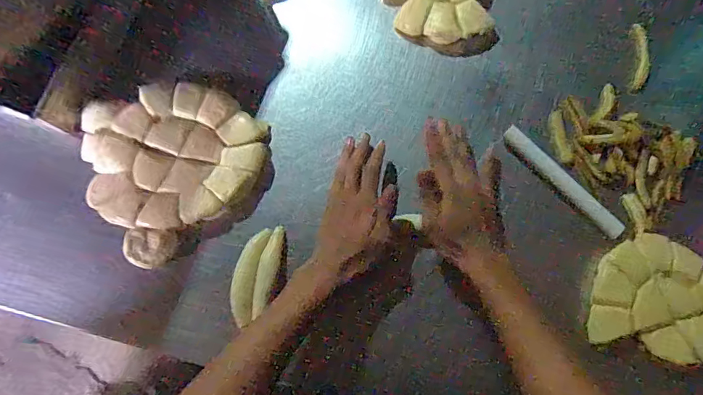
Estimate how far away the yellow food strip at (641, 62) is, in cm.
58.6
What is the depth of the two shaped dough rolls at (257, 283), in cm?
51.8
